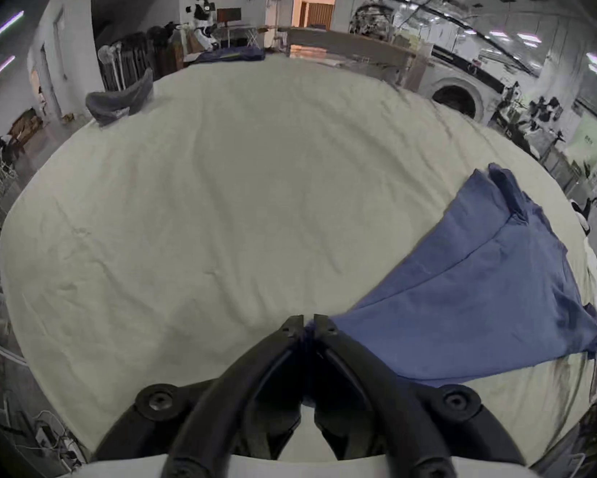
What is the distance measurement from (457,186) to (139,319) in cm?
44.3

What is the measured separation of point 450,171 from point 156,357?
1.523 feet

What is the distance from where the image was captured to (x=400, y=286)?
171mm

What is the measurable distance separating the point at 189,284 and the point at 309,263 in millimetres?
106

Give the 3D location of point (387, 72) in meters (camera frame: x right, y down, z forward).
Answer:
(0.574, -1.076, 0.964)

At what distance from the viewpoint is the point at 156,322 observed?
0.446 ft

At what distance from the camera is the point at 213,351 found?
0.13 metres

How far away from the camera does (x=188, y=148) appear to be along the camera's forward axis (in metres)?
0.24

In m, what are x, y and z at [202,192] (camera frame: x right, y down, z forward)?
(-0.105, -0.049, 0.206)

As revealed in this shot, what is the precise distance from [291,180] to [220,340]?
176 mm

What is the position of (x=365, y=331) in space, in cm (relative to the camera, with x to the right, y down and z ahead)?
(5.1, 7.3, 14.6)

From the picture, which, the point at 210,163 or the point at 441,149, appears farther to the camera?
the point at 441,149

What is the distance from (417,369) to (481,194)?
295mm

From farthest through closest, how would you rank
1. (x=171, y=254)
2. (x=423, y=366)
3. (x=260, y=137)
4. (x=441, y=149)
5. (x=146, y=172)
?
(x=441, y=149), (x=260, y=137), (x=146, y=172), (x=171, y=254), (x=423, y=366)

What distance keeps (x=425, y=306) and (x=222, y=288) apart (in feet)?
0.58

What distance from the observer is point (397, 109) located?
413mm

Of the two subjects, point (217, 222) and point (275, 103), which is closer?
point (217, 222)

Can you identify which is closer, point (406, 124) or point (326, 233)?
point (326, 233)

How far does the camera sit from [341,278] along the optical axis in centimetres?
17.5

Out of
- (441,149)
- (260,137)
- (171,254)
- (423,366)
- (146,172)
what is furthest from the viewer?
(441,149)

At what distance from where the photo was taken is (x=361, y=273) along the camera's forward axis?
0.586ft

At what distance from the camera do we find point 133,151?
0.24m

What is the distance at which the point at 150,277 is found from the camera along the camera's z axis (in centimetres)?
15.4
